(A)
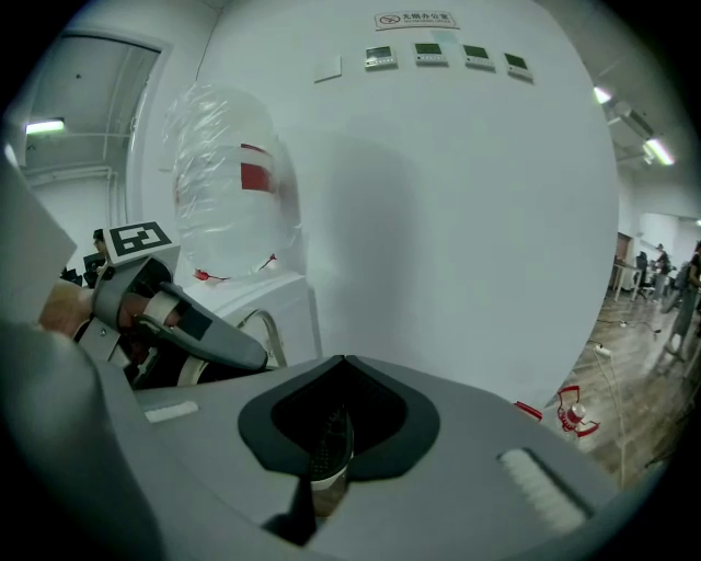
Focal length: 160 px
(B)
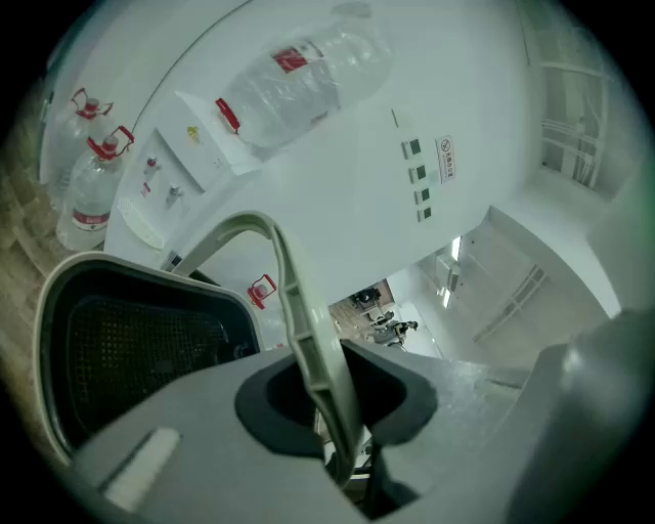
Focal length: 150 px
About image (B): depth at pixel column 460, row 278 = 363.6 cm
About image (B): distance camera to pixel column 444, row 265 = 334.4 cm
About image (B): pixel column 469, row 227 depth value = 96.1 cm
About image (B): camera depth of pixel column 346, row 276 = 104.5 cm
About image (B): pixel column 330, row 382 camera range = 7.0 cm
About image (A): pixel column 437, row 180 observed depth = 31.3 cm
